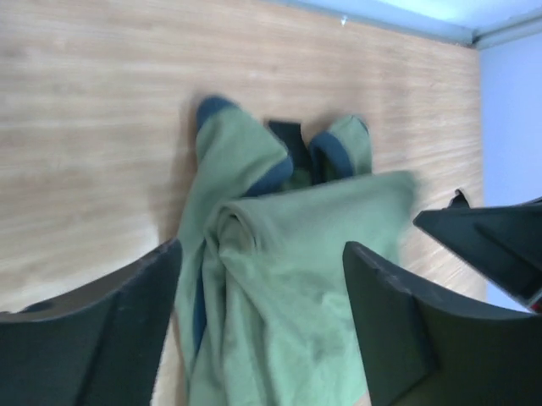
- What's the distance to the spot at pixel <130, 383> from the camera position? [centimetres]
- 9.1 cm
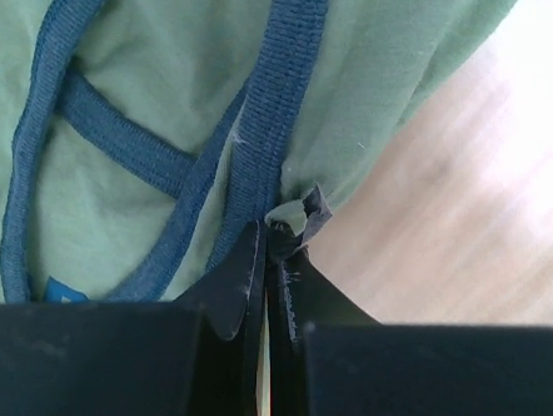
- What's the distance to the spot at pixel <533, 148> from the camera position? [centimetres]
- 14.1 cm
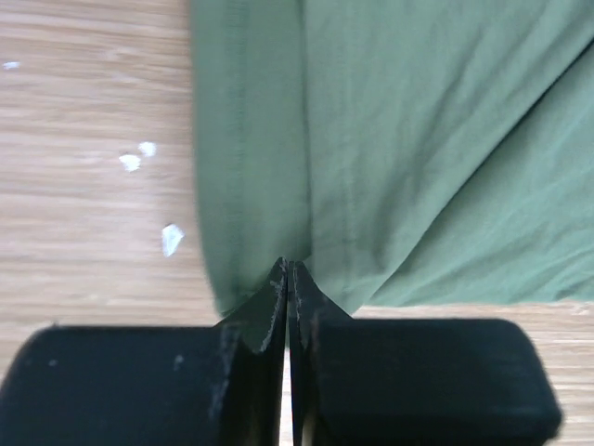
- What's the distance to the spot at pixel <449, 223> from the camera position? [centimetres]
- 17.7 cm
